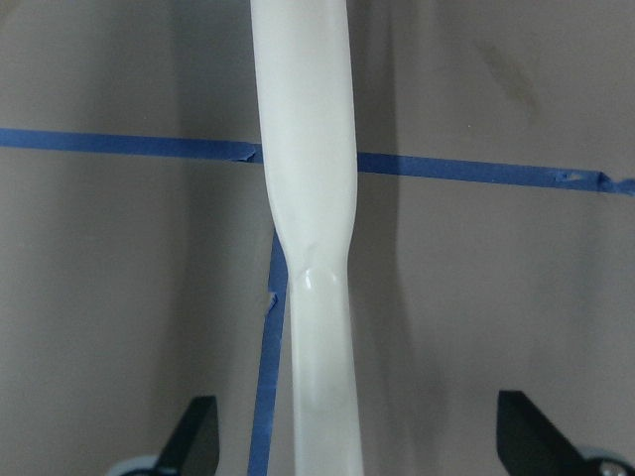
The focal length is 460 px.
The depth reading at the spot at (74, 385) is 24.3 cm.
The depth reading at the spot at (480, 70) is 23.0 cm.
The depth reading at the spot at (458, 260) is 22.8 cm.
